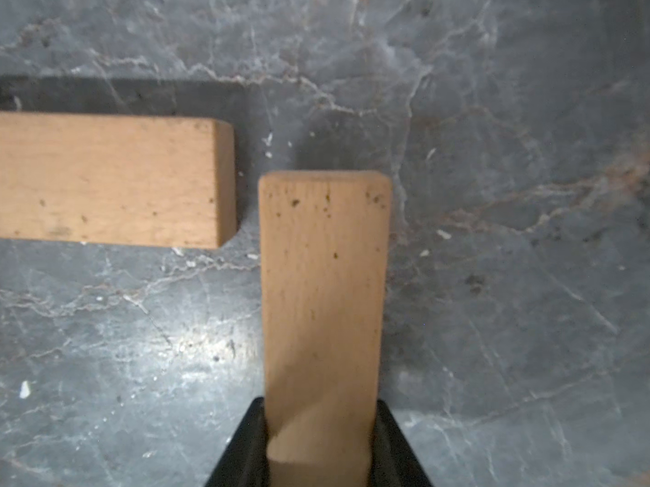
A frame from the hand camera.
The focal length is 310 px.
<question>If I wanted my jaws lined up with the tan block at (60, 177), how far would I slide sideways? Don't use digits.</question>
<answer>Seven centimetres to the left.</answer>
<question>gripper cam: up or down to line up with the tan block at (60, 177)?</question>
<answer>Up.</answer>
